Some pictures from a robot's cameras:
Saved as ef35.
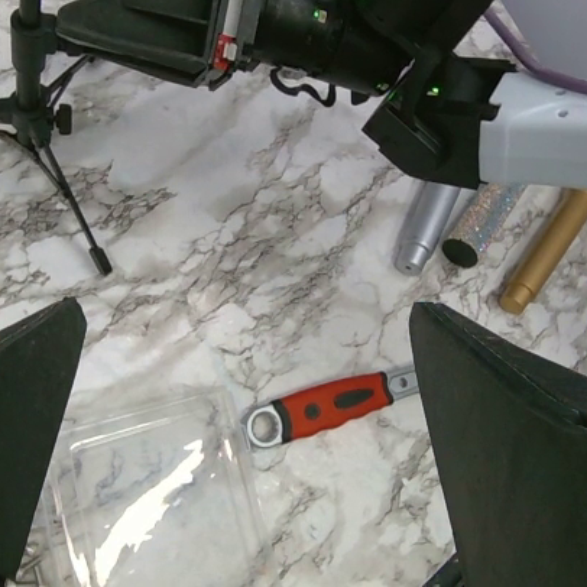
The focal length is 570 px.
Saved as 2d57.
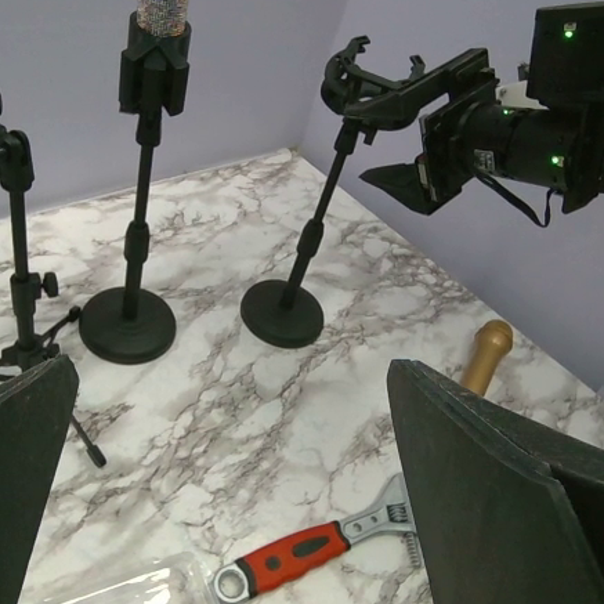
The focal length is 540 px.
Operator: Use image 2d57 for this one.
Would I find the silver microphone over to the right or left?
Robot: left
